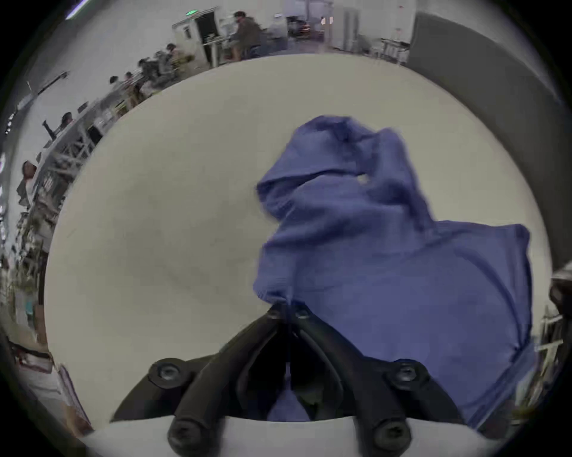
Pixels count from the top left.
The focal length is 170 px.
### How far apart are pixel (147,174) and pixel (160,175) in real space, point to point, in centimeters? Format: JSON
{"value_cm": 4.4}

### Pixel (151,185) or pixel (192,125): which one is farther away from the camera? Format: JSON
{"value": "pixel (192,125)"}

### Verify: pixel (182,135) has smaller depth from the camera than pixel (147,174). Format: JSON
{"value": false}

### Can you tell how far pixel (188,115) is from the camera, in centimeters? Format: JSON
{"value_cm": 29.3}

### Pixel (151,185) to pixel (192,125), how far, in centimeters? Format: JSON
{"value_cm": 15.2}

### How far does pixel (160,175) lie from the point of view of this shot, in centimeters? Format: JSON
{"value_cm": 20.8}

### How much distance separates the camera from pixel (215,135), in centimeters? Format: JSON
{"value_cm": 23.2}

